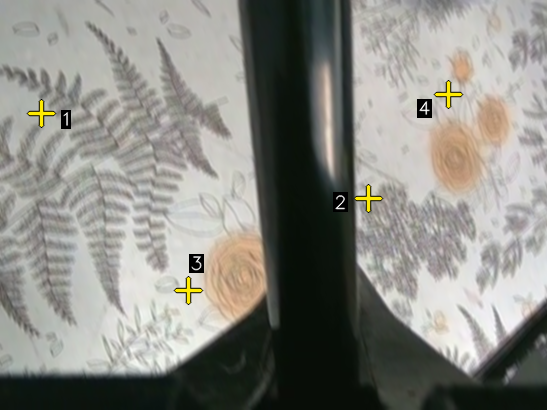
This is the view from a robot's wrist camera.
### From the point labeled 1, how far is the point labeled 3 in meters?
0.088

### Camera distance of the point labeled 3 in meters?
0.257

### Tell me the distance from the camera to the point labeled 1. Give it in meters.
0.235

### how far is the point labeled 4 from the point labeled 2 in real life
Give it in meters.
0.087

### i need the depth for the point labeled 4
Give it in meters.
0.345

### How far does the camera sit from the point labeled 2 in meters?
0.308

